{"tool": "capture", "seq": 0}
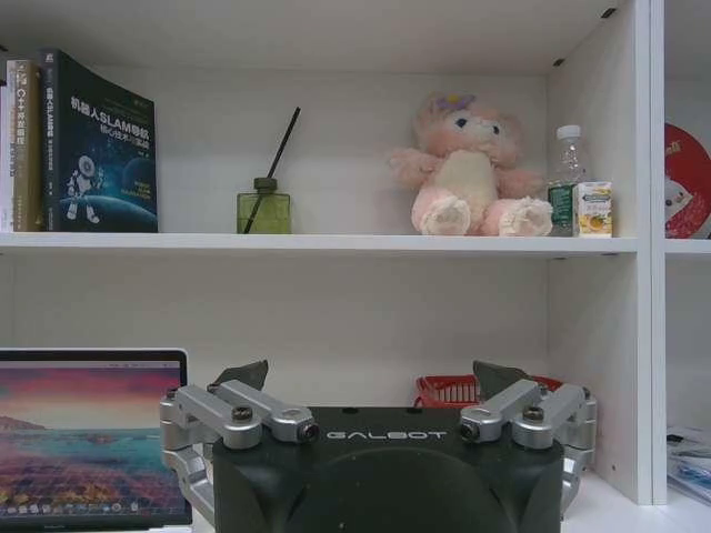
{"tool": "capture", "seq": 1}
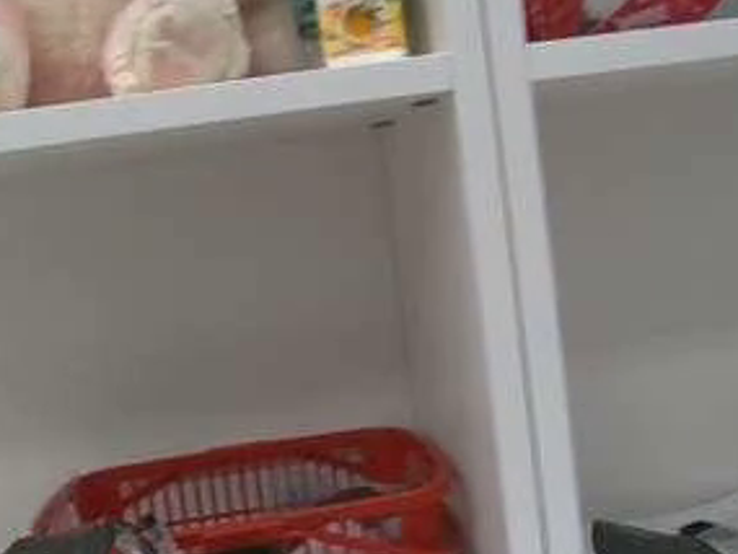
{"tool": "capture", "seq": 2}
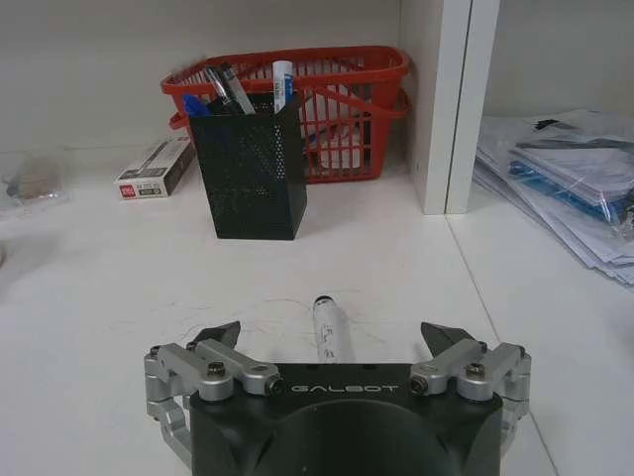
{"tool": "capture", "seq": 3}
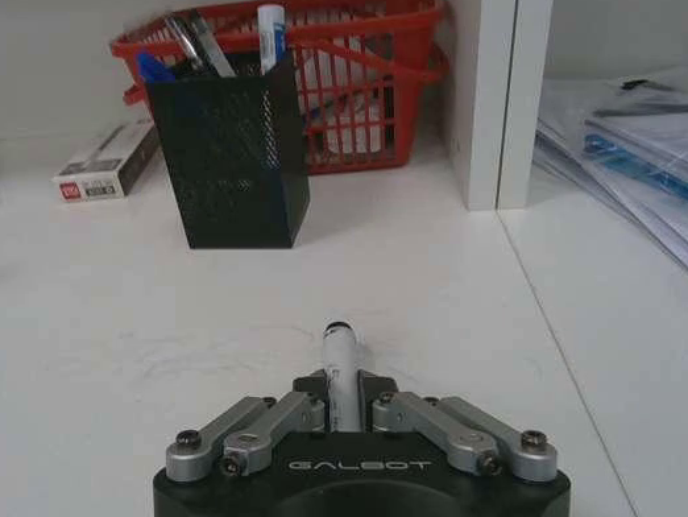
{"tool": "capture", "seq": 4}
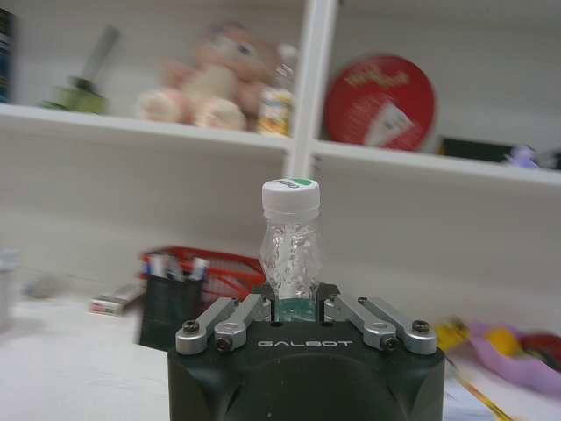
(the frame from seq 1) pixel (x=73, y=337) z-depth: 702 millimeters
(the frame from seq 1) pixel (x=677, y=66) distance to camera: 517 millimeters
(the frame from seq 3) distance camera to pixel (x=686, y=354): 234 millimeters
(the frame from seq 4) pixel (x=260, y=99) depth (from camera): 653 millimeters
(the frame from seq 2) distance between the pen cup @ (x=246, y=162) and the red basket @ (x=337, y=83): 121 millimeters
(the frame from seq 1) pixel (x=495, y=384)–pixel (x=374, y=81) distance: 159 millimeters
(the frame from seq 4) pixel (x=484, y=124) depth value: 712 millimeters
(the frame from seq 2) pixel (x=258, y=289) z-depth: 286 millimeters
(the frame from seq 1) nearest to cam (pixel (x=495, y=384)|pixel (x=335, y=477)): pixel (x=495, y=384)
